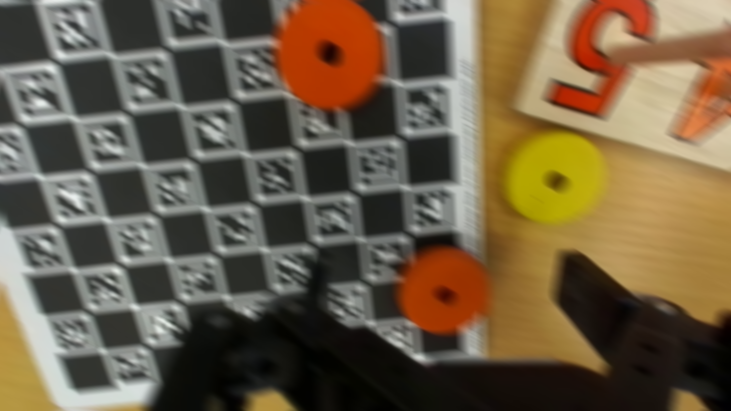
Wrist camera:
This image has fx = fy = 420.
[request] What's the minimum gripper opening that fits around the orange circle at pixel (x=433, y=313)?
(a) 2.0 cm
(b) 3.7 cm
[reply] b
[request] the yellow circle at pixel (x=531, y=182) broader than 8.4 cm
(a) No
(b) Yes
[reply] a
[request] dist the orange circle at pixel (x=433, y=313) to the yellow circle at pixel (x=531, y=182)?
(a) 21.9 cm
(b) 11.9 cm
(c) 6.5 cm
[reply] c
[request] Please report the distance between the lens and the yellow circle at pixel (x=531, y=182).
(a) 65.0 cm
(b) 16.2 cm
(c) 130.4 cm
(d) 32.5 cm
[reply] b
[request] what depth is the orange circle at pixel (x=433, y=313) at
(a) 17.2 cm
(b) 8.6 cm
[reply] a
